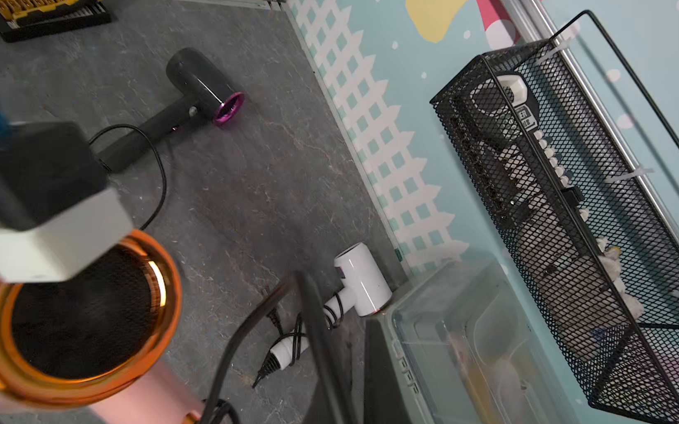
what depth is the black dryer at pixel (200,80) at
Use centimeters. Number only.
46.4
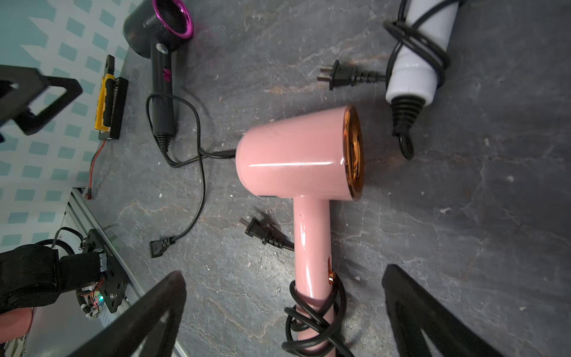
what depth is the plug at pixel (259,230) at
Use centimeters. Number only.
23.1
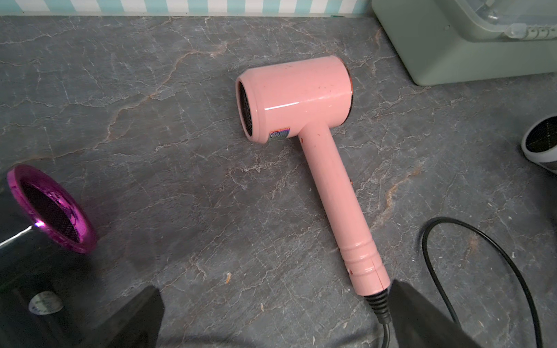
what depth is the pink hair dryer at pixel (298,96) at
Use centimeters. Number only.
22.8
